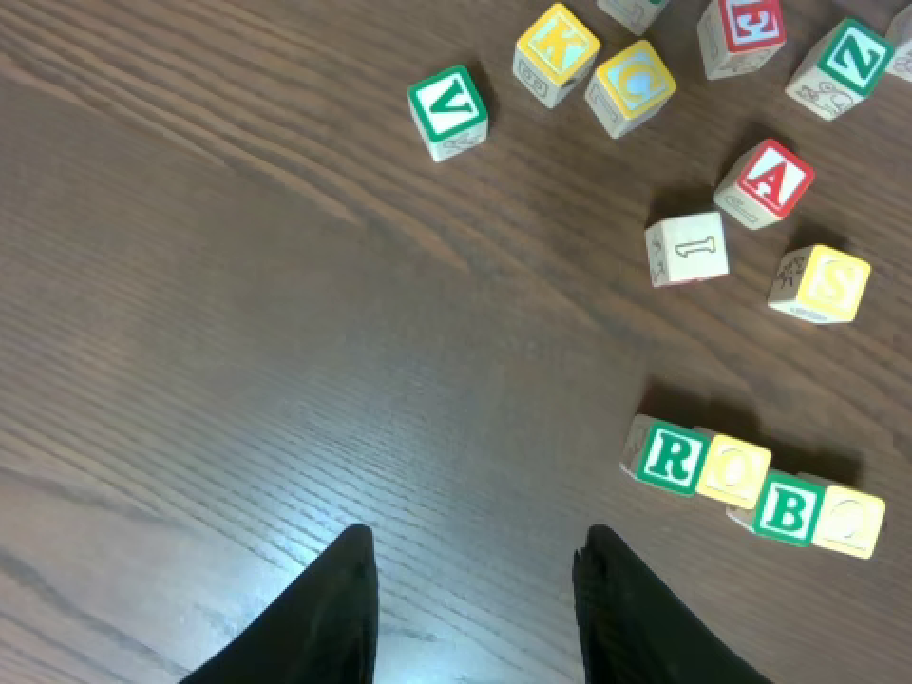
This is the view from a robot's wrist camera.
Input: Swinging the camera right or left: which one points it more at the yellow cube at (819,284)?
Output: Right
Input: Which direction, left or right in the image, do you nudge the yellow cube at (819,284) to move it farther from the block at (629,92)?
Output: Right
